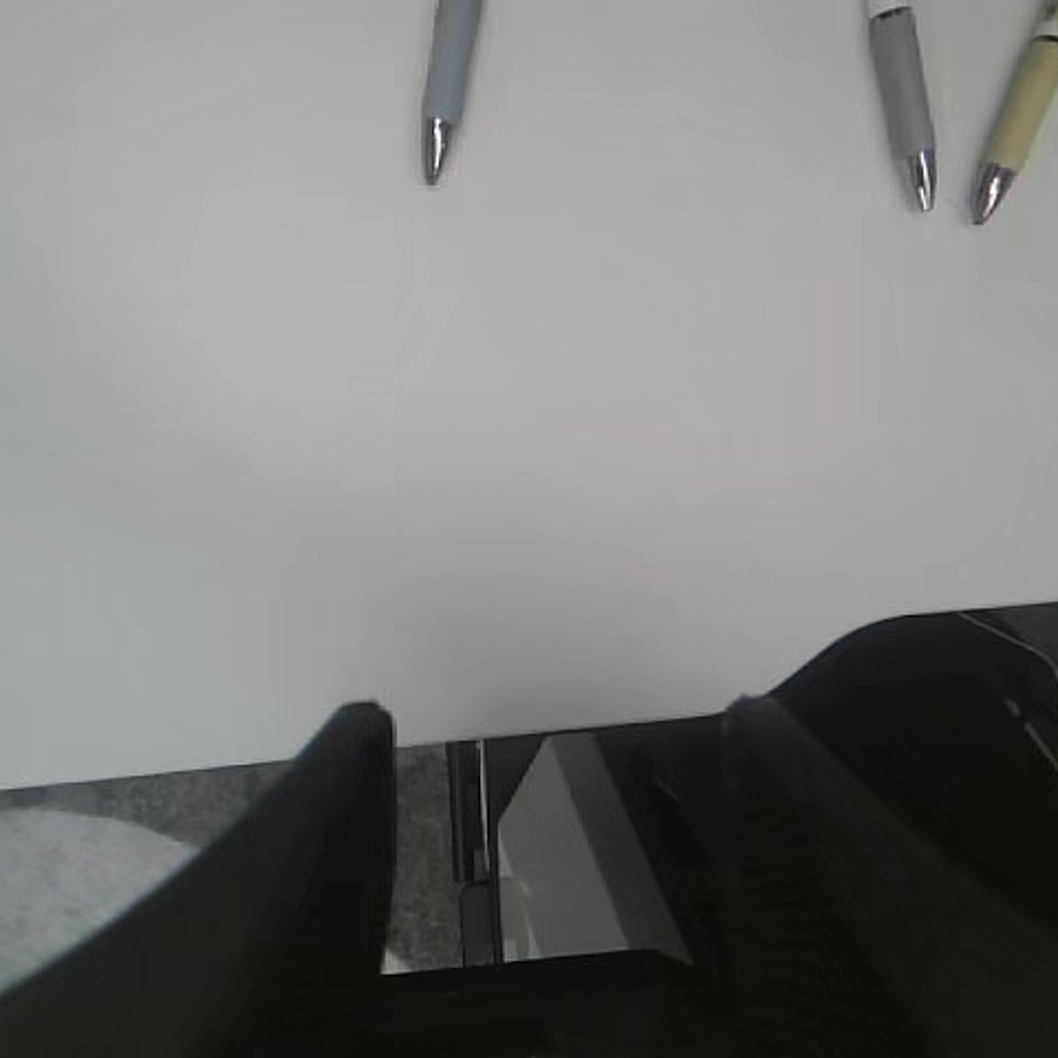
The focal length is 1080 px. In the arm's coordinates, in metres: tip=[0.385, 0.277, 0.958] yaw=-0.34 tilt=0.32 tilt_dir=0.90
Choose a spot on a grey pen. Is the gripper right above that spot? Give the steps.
Grey pen: at (444, 93)
Going straight down, the gripper lands at: (476, 564)
Error right in the image ≈ -0.009 m
Error up in the image ≈ 0.128 m
Image right, in the arm's axes = (cos(yaw), sin(yaw)) = (cos(-0.34), sin(-0.34)) = (0.943, -0.333)
Image up, in the arm's axes = (-sin(yaw), cos(yaw)) = (0.333, 0.943)
Move = error right × image right + error up × image up = -0.009 × (0.943, -0.333) + 0.128 × (0.333, 0.943) = (0.034, 0.124) m
Goal = tip + move = (0.385, 0.277) + (0.034, 0.124) = (0.419, 0.401) m
Length of the move = √(0.034² + 0.124²) = 0.129 m
Lined up (within 0.02 m)? 0.129 ≥ 0.02, so no
